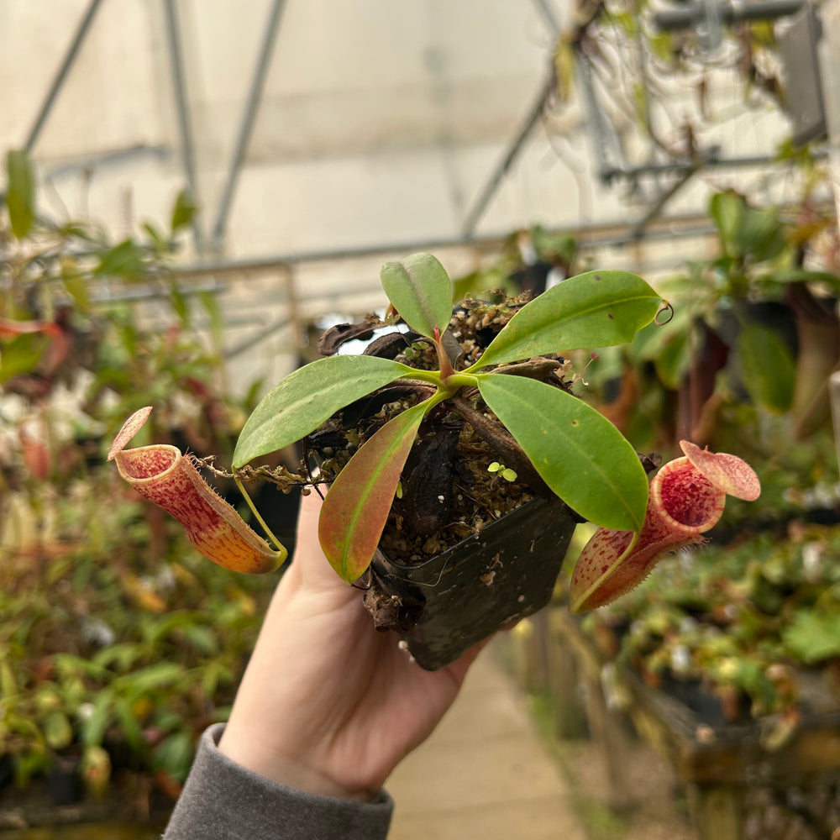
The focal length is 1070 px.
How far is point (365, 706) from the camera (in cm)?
49.8
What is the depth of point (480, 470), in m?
0.371
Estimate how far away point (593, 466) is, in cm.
31.6
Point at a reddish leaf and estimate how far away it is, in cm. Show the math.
Position in the image: (365, 495)
Edges: (333, 567), (421, 402)
Apparent size = √((421 − 333)² + (567 − 402)²) = 187 px
Actual size ≈ 5.8 cm
Depth = focal length × actual size ÷ apparent size = 1070 × 5.8 ÷ 187 = 33.2 cm
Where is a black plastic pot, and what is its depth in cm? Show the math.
Position in the image: (473, 584)
Edges: (382, 627), (579, 520)
Apparent size = √((579 − 382)² + (627 − 520)²) = 224 px
Actual size ≈ 7.8 cm
Depth = focal length × actual size ÷ apparent size = 1070 × 7.8 ÷ 224 = 37.3 cm
